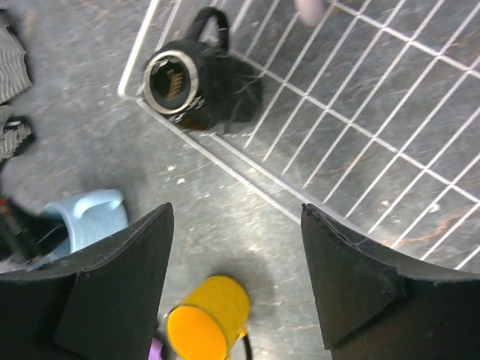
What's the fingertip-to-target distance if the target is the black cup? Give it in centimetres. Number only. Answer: 11.2
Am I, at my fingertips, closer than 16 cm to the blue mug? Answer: No.
